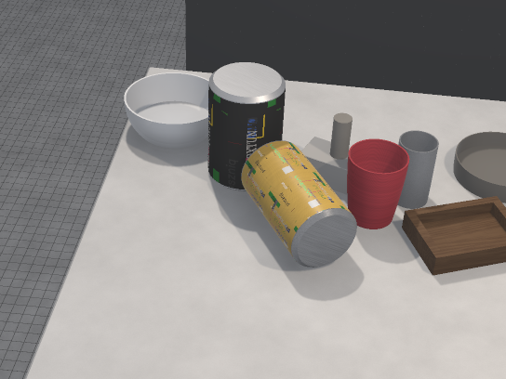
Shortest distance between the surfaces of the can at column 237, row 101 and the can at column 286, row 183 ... 0.2 in
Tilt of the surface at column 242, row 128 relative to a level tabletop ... 90°
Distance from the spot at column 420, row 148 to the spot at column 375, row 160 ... 2.1 in
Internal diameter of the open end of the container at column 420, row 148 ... 1.4 in
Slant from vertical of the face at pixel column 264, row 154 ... 63°
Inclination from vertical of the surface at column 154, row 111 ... 90°
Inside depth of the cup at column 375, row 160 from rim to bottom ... 2.7 in
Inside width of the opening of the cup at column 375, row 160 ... 2.2 in
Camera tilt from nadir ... 53°
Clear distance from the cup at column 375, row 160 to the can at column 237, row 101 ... 3.0 in
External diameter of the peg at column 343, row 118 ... 0.7 in
